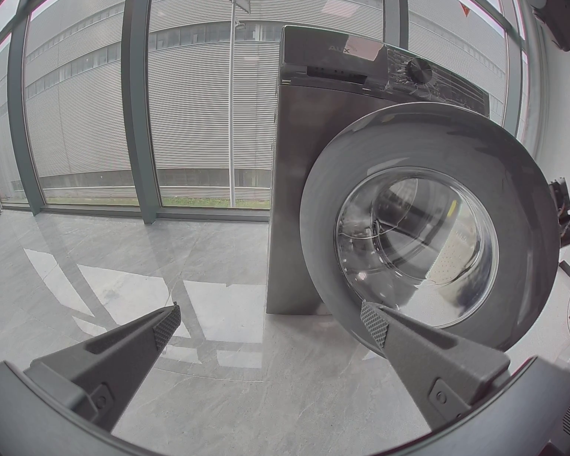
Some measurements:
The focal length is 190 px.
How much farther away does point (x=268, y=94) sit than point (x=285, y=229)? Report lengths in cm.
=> around 44.4 centimeters
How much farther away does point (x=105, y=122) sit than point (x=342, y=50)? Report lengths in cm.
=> around 55.6 centimeters
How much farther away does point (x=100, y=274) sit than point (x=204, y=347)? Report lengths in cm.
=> around 13.2 centimeters
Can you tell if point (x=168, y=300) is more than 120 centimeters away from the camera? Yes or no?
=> no
